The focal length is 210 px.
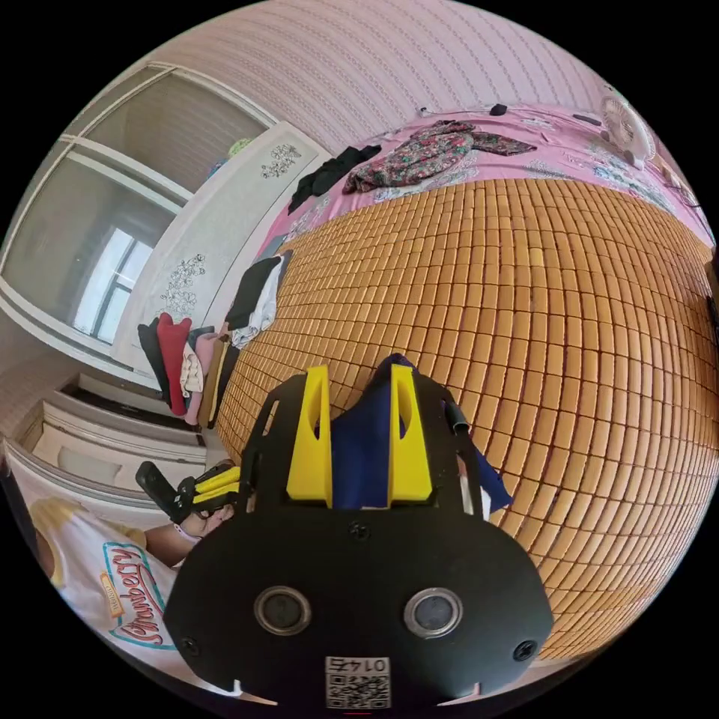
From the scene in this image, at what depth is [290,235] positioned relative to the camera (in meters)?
0.769

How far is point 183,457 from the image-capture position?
1602 millimetres

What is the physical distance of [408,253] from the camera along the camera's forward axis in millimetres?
337

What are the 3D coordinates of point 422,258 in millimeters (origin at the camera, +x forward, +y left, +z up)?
(314, -102, 180)

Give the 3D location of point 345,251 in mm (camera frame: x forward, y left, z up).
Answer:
(452, 37, 273)

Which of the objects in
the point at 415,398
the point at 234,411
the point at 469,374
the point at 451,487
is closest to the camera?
the point at 451,487

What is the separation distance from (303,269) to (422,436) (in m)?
0.585

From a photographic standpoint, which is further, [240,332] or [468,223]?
[240,332]

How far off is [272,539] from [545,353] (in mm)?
267

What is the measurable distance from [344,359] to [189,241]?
40.72 inches

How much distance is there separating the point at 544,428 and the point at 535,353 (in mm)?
80

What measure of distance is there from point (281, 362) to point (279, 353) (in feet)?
0.092

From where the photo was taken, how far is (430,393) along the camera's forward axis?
0.303 ft

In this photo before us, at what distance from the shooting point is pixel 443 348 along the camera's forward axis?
0.820 ft

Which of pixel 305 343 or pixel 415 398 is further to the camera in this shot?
pixel 305 343

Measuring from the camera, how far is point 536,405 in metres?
0.167

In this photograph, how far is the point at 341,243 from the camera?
47.7cm

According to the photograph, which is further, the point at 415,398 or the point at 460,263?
the point at 460,263

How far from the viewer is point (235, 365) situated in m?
0.617

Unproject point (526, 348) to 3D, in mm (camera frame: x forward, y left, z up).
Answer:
(189, -183, 21)

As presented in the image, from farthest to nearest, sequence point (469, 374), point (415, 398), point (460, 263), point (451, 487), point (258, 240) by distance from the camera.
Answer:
point (258, 240)
point (460, 263)
point (469, 374)
point (415, 398)
point (451, 487)

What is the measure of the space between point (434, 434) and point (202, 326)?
1.086 m

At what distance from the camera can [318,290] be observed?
0.452 m
